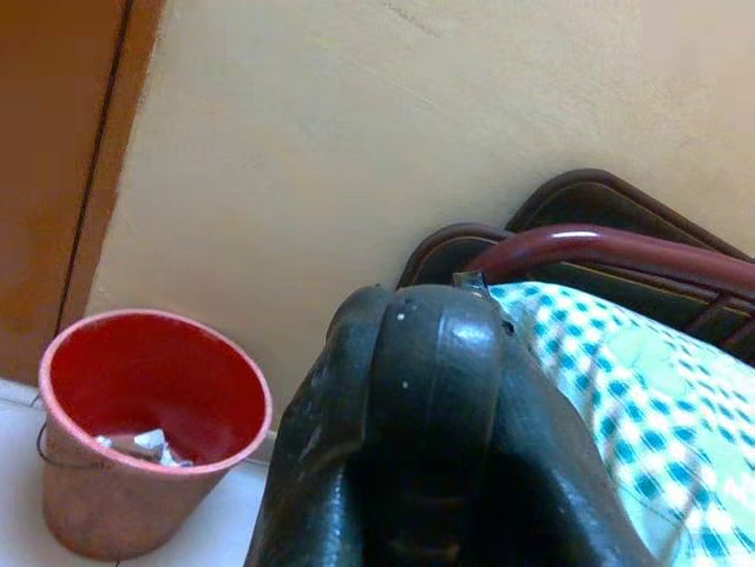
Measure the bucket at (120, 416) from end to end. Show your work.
True span: about 28.3 cm
Edge pixels: (48, 347), (203, 496)
Span in the image = sqrt((203 - 48)^2 + (496 - 347)^2) = 215 px
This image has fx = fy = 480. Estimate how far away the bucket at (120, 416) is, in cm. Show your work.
Depth = focal length * true span / span in the image = 480 * 28.3 / 215 = 63.2 cm
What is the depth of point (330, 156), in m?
0.66
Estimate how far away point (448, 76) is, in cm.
61.5
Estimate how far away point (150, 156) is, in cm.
65.3
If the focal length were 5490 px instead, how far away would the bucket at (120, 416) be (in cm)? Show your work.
Depth = focal length * true span / span in the image = 5490 * 28.3 / 215 = 722.6 cm
